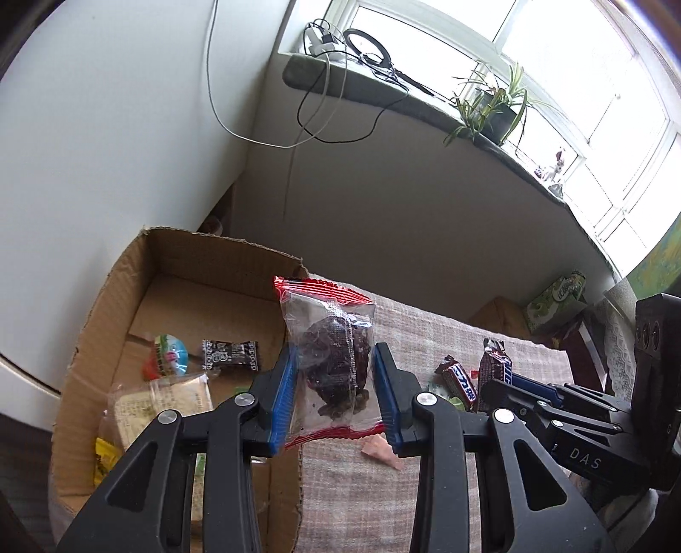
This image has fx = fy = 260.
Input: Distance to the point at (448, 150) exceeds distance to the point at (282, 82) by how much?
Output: Depth-wise, the point at (448, 150) exceeds the point at (282, 82) by 79 mm.
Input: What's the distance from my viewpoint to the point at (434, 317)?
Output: The point at (434, 317) is at a depth of 338 mm.
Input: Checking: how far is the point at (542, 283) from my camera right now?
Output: The camera is separated from the point at (542, 283) by 769 mm.
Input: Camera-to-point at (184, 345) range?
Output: The point at (184, 345) lies at roughly 202 mm from the camera.
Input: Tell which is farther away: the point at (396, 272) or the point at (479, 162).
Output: Of the point at (396, 272) and the point at (479, 162), the one farther from the camera is the point at (396, 272).
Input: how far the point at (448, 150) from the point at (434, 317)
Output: The 3D distance between the point at (448, 150) and the point at (434, 317) comes to 403 mm.
